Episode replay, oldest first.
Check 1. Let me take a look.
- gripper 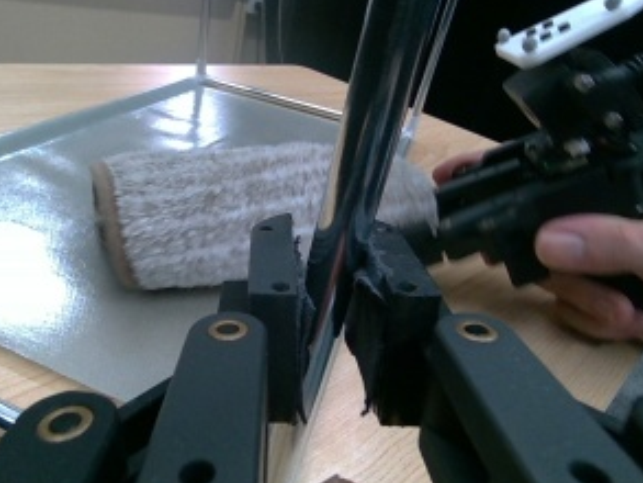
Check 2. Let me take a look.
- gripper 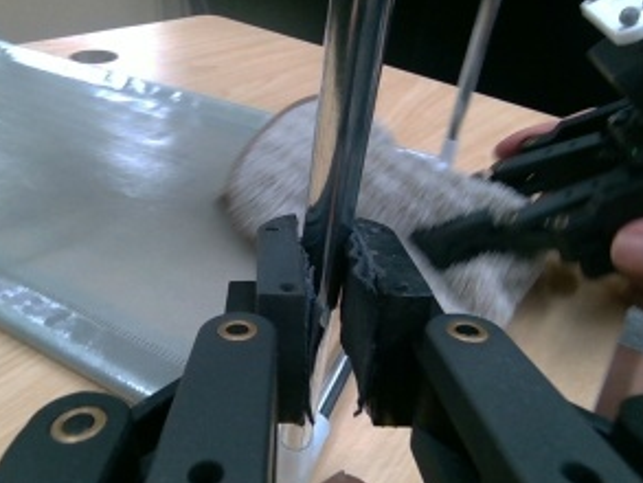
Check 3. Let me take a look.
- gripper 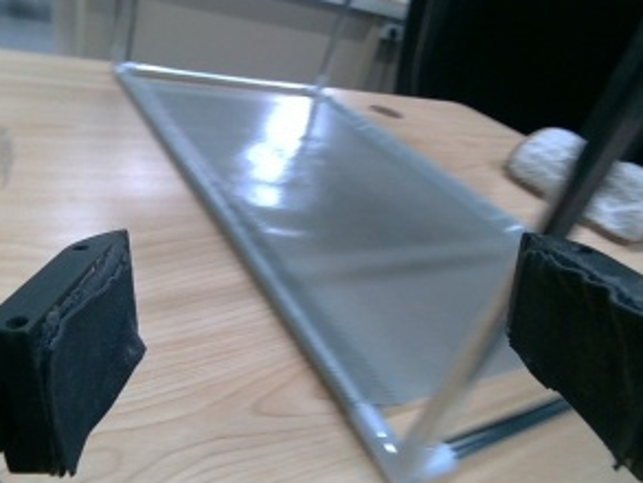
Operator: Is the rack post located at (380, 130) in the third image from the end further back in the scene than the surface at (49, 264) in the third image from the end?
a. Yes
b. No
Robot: b.
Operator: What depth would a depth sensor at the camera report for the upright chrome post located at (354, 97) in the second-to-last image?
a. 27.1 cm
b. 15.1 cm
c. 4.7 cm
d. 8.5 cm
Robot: d.
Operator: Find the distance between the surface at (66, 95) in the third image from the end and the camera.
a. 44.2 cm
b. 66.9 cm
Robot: a.
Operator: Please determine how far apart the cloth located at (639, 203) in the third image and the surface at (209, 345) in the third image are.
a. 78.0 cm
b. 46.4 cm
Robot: b.
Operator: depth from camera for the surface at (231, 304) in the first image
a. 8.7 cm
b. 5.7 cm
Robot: a.
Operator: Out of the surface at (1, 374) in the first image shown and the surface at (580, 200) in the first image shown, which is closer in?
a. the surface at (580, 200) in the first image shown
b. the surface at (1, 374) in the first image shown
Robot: b.
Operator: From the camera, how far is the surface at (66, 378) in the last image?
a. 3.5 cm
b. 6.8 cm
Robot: b.
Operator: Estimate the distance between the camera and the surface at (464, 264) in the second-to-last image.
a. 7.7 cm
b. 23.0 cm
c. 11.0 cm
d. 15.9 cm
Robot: b.
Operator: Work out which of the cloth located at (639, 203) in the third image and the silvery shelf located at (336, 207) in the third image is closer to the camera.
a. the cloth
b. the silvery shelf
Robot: b.
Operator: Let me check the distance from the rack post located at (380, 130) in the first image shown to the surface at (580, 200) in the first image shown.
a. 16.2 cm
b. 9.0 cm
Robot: a.
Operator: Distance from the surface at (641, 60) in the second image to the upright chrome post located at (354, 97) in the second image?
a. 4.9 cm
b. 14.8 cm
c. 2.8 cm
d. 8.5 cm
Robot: b.
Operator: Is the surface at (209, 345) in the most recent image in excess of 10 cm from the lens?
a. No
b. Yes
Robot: b.
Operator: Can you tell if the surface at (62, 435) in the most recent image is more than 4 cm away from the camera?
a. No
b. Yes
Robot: b.
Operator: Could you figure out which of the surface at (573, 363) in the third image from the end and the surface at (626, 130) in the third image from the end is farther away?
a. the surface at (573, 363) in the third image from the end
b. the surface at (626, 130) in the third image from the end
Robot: a.
